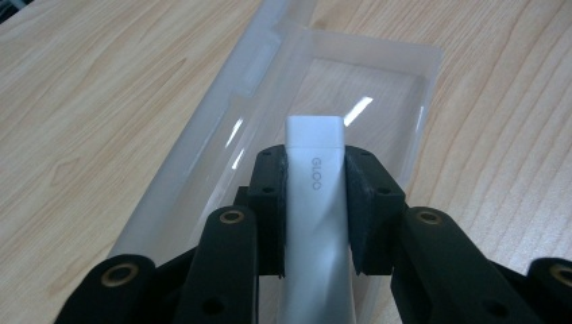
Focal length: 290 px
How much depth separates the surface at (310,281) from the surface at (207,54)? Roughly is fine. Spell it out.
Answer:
Eleven centimetres.
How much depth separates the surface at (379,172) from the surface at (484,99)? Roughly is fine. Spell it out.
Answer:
Six centimetres.
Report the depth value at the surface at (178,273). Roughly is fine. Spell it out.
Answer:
Seven centimetres.
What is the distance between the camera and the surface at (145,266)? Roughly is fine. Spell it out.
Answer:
Six centimetres.
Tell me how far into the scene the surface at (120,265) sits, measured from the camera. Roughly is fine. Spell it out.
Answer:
Six centimetres.
